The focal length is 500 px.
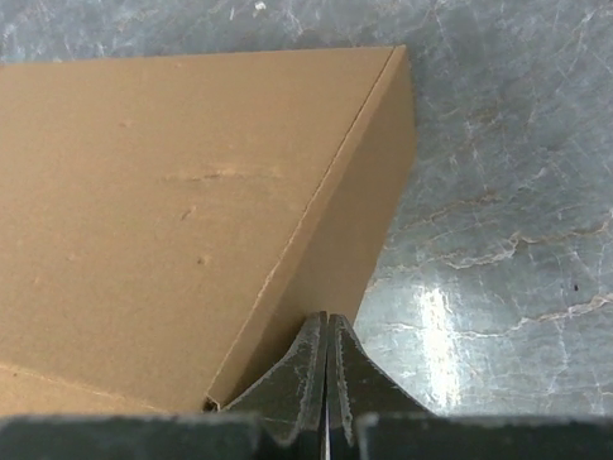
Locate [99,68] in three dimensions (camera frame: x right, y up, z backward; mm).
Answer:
(-113, 87, -278)

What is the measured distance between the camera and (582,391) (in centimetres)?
23.5

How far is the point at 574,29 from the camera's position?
0.745ft

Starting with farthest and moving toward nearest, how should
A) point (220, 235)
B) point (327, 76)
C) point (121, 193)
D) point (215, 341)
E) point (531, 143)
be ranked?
point (531, 143) > point (327, 76) > point (121, 193) > point (220, 235) > point (215, 341)

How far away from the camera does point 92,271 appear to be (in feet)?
0.513

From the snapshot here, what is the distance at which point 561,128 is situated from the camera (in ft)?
0.764

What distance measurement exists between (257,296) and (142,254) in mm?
45

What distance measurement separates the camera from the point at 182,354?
126mm

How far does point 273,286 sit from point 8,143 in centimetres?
17.1

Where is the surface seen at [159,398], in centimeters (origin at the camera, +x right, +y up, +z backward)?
(-3.4, -4.0, -11.6)

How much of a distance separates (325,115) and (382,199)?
1.67 inches

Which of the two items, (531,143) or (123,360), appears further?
(531,143)

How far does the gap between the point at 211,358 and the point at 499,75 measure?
20.5 cm

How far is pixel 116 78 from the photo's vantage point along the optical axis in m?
0.263

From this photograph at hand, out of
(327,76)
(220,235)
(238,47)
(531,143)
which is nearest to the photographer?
(220,235)

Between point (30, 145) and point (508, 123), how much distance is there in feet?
0.744

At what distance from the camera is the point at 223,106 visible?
0.214m

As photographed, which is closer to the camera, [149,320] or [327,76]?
[149,320]

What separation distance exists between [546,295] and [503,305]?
22 millimetres

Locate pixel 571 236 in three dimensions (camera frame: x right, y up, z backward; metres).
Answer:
(0.130, -0.003, -0.234)

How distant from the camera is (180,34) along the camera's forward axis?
1.192ft

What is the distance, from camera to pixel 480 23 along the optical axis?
0.821ft
